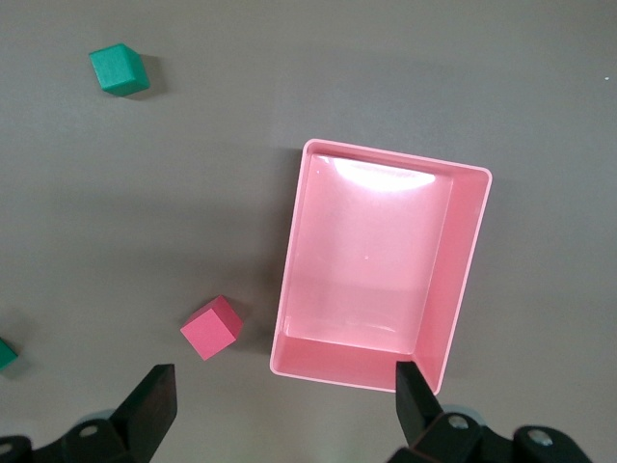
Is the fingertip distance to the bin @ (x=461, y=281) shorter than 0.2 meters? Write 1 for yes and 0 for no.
0
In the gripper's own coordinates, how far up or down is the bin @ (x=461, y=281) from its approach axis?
down by 0.043 meters
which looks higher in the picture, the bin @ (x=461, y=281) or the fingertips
the bin @ (x=461, y=281)
